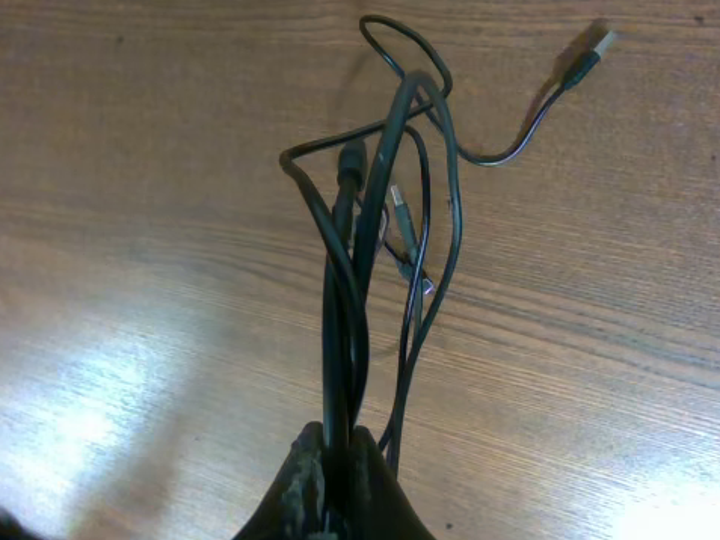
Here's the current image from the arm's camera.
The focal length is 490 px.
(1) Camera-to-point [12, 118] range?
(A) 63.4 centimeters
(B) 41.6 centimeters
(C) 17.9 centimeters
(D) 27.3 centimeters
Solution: B
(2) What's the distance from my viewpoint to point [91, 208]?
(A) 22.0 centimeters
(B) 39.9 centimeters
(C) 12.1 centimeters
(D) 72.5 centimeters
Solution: B
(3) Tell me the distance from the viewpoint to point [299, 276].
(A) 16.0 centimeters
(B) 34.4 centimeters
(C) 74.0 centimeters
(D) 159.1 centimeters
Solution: B
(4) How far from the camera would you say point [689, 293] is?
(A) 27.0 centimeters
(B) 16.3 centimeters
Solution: A
